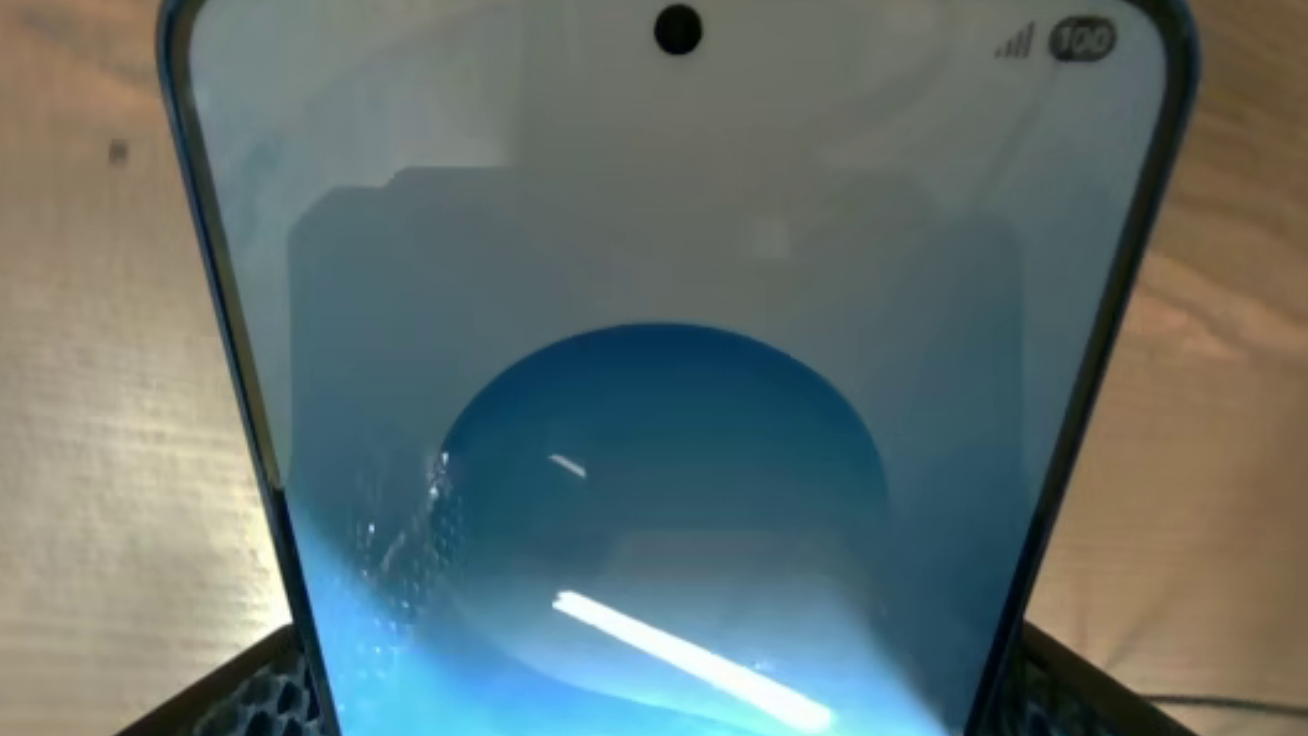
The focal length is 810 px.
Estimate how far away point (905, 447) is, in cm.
7.6
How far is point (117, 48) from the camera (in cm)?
17.7
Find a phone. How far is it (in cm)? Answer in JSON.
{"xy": [672, 216], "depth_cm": 6.7}
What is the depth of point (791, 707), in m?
0.089
